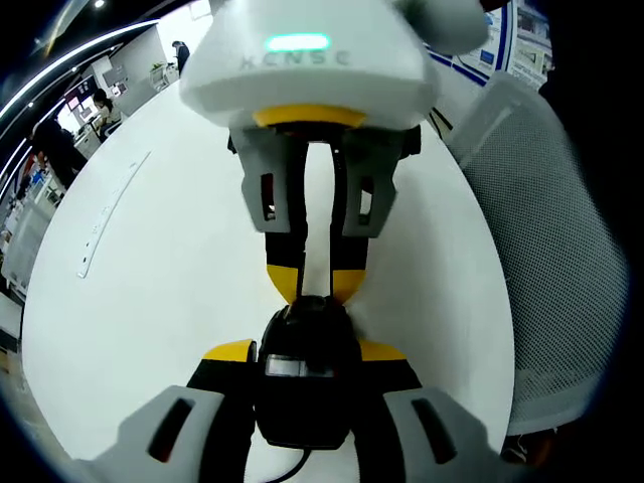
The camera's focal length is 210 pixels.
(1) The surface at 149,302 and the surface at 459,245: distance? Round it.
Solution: About 33 centimeters
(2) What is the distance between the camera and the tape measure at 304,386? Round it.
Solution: About 7 centimeters
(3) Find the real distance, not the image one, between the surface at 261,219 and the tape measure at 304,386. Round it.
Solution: About 9 centimeters
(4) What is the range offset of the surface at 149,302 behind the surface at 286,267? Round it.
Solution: About 4 centimeters
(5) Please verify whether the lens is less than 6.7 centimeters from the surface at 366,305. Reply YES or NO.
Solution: NO
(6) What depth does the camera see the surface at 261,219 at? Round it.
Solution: About 12 centimeters
